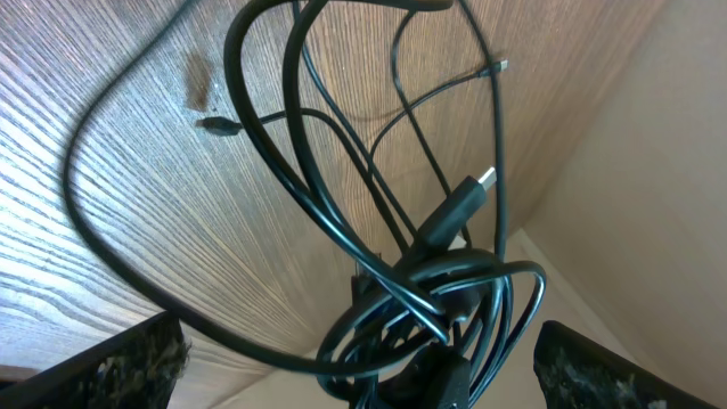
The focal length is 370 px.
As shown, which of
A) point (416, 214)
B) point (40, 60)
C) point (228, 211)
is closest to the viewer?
point (40, 60)

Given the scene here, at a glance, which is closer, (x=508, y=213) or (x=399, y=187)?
(x=399, y=187)

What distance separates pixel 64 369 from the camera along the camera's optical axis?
0.205 feet

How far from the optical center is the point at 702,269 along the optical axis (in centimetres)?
51.2

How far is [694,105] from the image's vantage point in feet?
1.363

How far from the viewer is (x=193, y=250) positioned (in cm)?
31.3

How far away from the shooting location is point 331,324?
2.221 ft

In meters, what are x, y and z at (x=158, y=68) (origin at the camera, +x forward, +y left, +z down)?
(0.186, 0.104, -0.069)

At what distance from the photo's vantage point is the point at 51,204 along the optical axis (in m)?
0.215

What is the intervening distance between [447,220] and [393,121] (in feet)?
0.668

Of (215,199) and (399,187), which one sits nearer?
(215,199)

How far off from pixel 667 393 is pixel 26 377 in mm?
468

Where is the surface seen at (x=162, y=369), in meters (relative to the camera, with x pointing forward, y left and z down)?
(0.086, 0.047, 0.039)

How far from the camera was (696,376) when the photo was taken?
626 millimetres

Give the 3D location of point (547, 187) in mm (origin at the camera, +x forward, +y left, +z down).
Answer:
(684, -342, -32)

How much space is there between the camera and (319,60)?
0.231m

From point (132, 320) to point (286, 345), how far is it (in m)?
0.333

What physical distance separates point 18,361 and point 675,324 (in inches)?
34.07

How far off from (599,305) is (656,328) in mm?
110

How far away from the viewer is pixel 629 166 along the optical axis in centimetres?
52.8

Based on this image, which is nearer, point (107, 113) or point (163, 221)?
point (107, 113)

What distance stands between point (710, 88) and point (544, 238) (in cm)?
44.4

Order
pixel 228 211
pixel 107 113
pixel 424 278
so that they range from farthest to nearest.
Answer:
pixel 228 211 → pixel 107 113 → pixel 424 278
